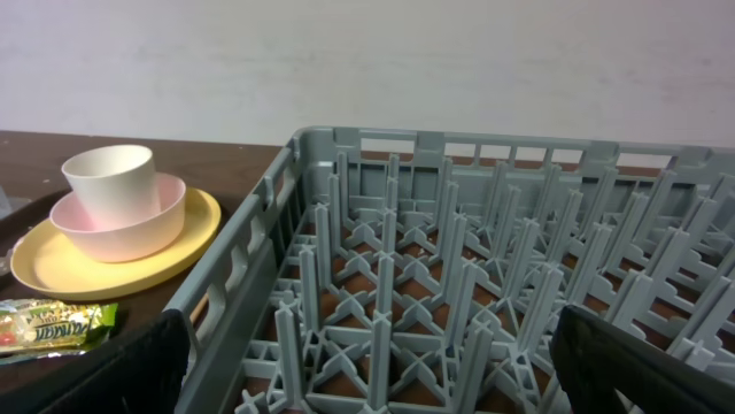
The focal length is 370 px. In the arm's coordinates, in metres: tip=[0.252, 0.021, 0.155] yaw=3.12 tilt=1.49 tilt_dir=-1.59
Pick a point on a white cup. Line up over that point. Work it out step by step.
White cup: pixel (98, 178)
Where the gripper would land: below the image
Error right in the image ≈ -0.234 m
Error up in the image ≈ 0.222 m
Image right, in the arm's axes = (cos(yaw), sin(yaw)) = (cos(3.12), sin(3.12)) = (-1.000, 0.022)
Image up, in the arm's axes = (-sin(yaw), cos(yaw)) = (-0.022, -1.000)
Move = error right × image right + error up × image up = -0.234 × (-1.000, 0.022) + 0.222 × (-0.022, -1.000) = (0.229, -0.227) m
Target = tip + move = (0.252, 0.021) + (0.229, -0.227) = (0.481, -0.206) m
Length of the move = √(0.229² + (-0.227)²) = 0.322 m
Lined up to begin with (within 0.02 m)? 0.322 ≥ 0.02, so no
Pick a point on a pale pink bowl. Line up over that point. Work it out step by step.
Pale pink bowl: pixel (126, 243)
Where the gripper would land: below the image
Error right in the image ≈ -0.223 m
Error up in the image ≈ 0.212 m
Image right, in the arm's axes = (cos(yaw), sin(yaw)) = (cos(3.12), sin(3.12)) = (-1.000, 0.022)
Image up, in the arm's axes = (-sin(yaw), cos(yaw)) = (-0.022, -1.000)
Move = error right × image right + error up × image up = -0.223 × (-1.000, 0.022) + 0.212 × (-0.022, -1.000) = (0.218, -0.217) m
Target = tip + move = (0.252, 0.021) + (0.218, -0.217) = (0.470, -0.196) m
Length of the move = √(0.218² + (-0.217)²) = 0.308 m
Lined up to begin with (within 0.02 m)? 0.308 ≥ 0.02, so no
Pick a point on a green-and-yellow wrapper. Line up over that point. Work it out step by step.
Green-and-yellow wrapper: pixel (44, 323)
Where the gripper would land: below the image
Error right in the image ≈ -0.251 m
Error up in the image ≈ 0.136 m
Image right, in the arm's axes = (cos(yaw), sin(yaw)) = (cos(3.12), sin(3.12)) = (-1.000, 0.022)
Image up, in the arm's axes = (-sin(yaw), cos(yaw)) = (-0.022, -1.000)
Move = error right × image right + error up × image up = -0.251 × (-1.000, 0.022) + 0.136 × (-0.022, -1.000) = (0.248, -0.142) m
Target = tip + move = (0.252, 0.021) + (0.248, -0.142) = (0.500, -0.121) m
Length of the move = √(0.248² + (-0.142)²) = 0.286 m
Lined up to begin with (within 0.02 m)? 0.286 ≥ 0.02, so no
